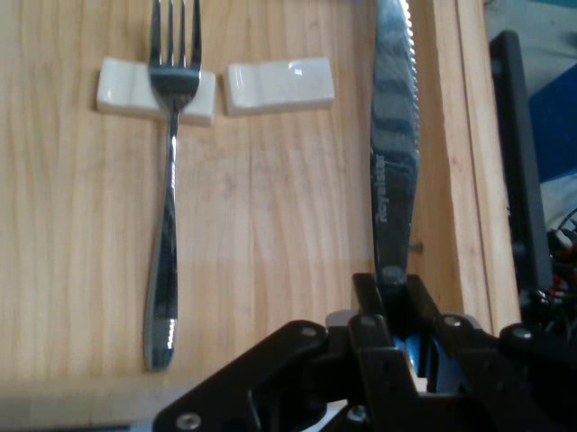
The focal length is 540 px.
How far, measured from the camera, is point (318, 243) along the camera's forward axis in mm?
372

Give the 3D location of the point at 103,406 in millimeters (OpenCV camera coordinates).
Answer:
(-93, 96, 274)

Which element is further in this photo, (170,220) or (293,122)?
(293,122)

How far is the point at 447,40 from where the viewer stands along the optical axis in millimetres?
314

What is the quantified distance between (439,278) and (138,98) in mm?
220

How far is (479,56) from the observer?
315 millimetres

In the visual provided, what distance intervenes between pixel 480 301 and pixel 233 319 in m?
0.151

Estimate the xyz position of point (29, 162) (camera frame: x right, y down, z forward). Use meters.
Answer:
(-0.164, -0.034, 0.349)

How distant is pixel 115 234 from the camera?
34.8 cm

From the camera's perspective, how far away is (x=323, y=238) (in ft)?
1.224

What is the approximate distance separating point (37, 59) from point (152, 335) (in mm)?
197

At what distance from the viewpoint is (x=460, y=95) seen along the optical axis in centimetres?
30.8

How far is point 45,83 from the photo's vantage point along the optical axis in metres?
0.360

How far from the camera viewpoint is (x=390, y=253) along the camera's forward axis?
17.1 cm

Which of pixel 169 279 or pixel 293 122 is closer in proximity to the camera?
pixel 169 279

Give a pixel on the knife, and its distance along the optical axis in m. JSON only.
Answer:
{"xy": [394, 162], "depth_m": 0.167}

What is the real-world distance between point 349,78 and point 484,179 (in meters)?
0.141
